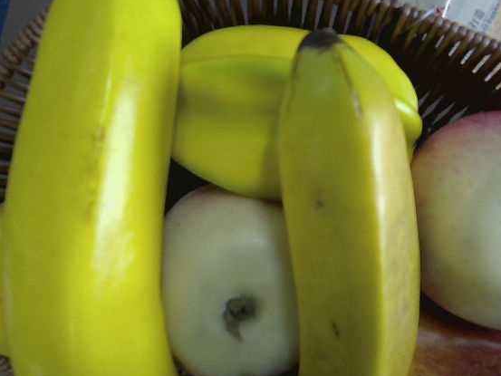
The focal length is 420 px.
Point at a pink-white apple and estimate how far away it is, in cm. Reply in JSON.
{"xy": [495, 173], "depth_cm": 13.5}
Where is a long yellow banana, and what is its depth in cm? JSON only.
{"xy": [346, 179], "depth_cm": 10.5}
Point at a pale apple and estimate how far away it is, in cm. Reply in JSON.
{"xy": [229, 300], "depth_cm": 13.9}
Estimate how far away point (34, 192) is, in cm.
11.0
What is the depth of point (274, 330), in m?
0.140
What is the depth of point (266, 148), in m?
0.140
